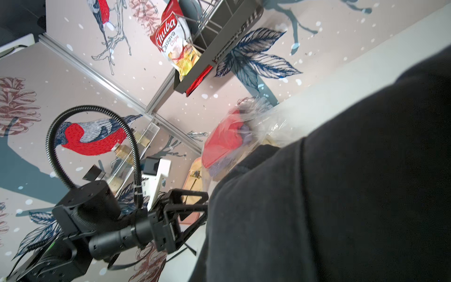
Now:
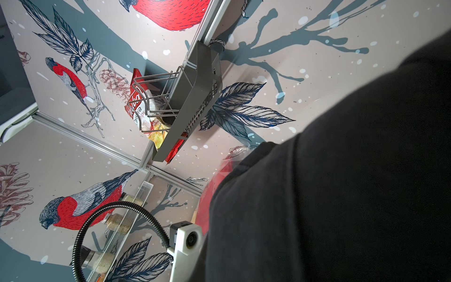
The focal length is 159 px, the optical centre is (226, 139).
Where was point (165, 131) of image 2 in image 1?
[196, 57]
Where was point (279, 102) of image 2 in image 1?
[293, 53]
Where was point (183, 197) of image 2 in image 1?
[183, 150]
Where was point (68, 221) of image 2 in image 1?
[76, 145]
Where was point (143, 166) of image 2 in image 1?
[149, 112]
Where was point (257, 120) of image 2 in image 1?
[270, 70]
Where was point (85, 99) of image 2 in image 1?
[105, 25]
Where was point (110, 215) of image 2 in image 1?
[119, 145]
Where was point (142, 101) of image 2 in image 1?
[178, 26]
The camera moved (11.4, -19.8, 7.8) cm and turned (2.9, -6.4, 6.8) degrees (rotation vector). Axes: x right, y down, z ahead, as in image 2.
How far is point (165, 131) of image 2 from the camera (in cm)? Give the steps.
Match in image 1: (196, 57)
Lens distortion: small, but non-square pixels can throw off triangulation
Estimated depth ≈ 47.6 cm
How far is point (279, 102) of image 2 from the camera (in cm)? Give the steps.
Match in image 1: (293, 53)
Lens distortion: small, but non-square pixels can throw off triangulation
Estimated depth ≈ 51.8 cm
